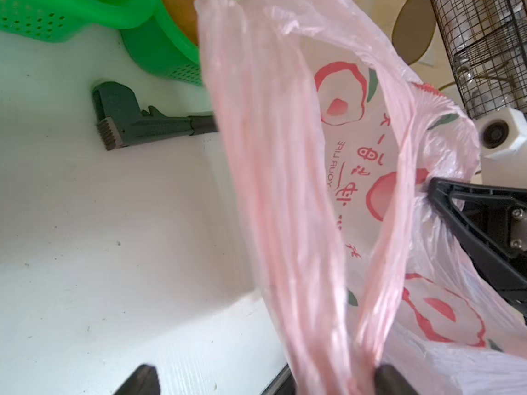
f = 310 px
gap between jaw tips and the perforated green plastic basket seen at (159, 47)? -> approximately 12.8 inches
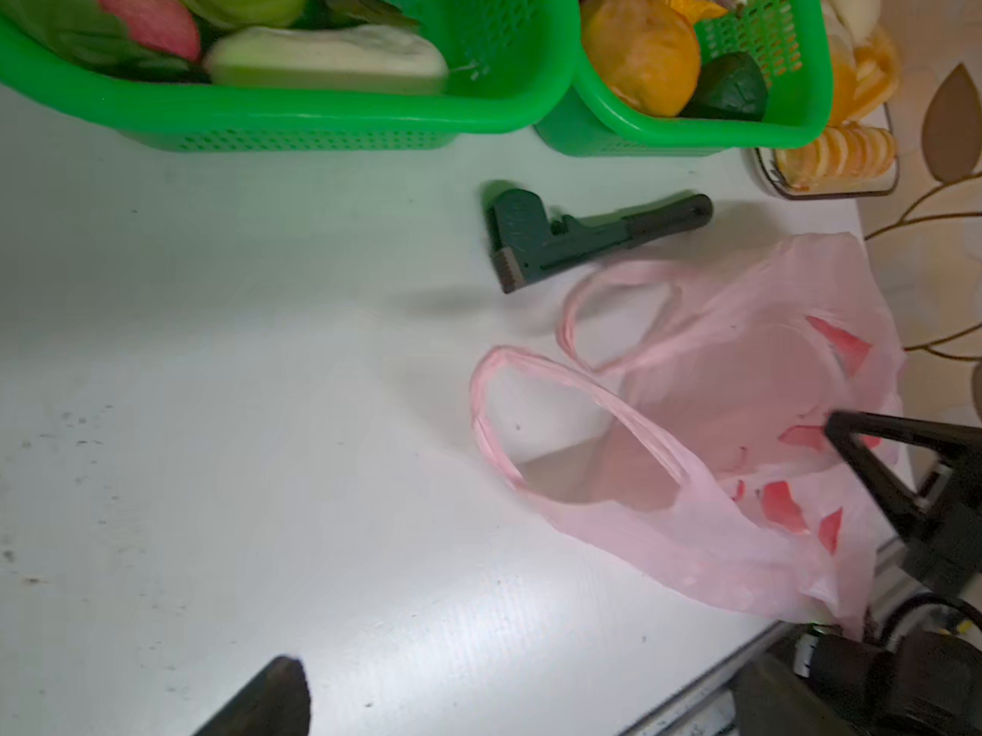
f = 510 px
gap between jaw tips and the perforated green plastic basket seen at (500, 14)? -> approximately 13.2 inches
